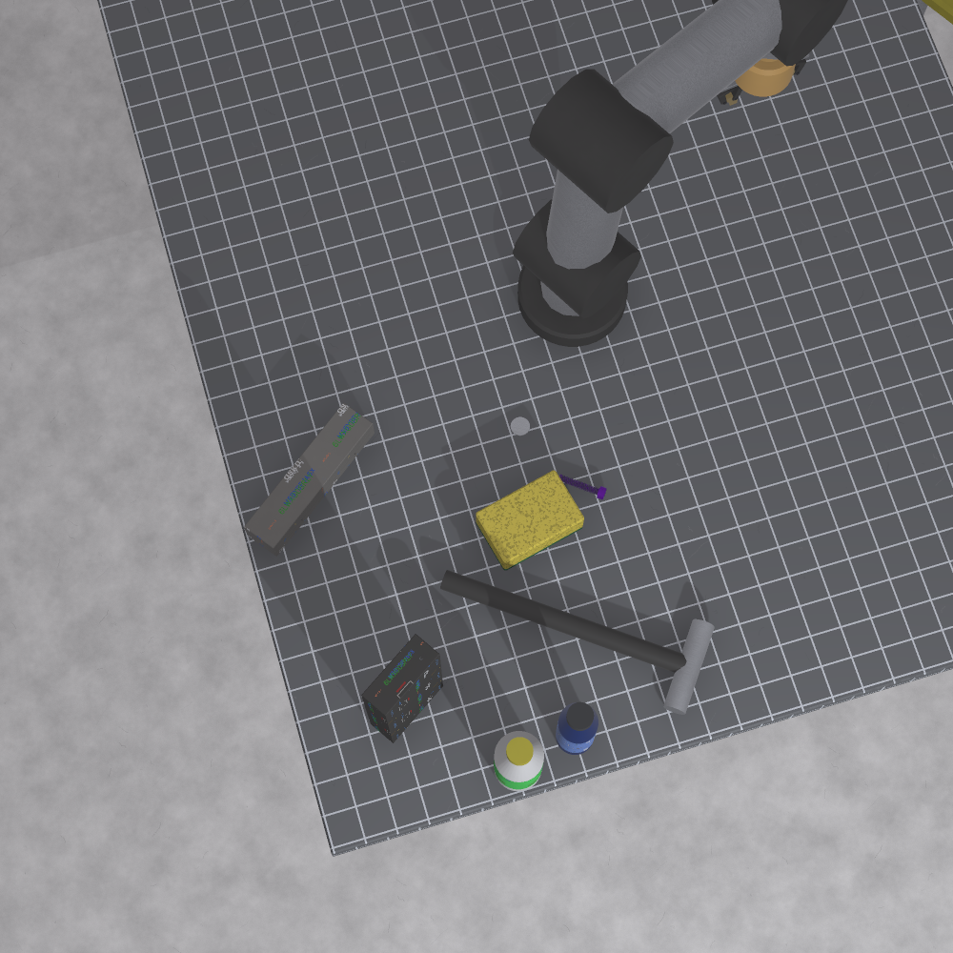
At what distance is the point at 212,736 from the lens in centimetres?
300.2

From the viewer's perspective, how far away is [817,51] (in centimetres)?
249.6

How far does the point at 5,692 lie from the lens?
302.3 centimetres

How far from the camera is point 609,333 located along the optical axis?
7.792 ft

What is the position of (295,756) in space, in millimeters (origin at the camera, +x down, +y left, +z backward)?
(438, 283, -2992)

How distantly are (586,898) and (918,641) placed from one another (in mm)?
876

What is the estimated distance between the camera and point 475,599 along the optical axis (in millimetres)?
2263

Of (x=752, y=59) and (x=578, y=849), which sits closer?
(x=752, y=59)

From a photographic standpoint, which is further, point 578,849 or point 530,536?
point 578,849

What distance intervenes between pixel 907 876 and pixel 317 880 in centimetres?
90.6

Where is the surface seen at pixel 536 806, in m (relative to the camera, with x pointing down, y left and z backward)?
(0.513, -0.093, -2.968)

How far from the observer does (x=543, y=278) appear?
2257mm

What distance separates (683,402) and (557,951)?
0.99 meters

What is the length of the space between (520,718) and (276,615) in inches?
12.40

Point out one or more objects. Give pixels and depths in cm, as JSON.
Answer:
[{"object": "box", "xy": [403, 688], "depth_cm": 206.3}]

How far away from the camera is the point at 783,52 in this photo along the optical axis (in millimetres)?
2119

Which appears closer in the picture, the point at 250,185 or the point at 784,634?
the point at 784,634

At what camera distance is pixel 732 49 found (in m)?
2.06
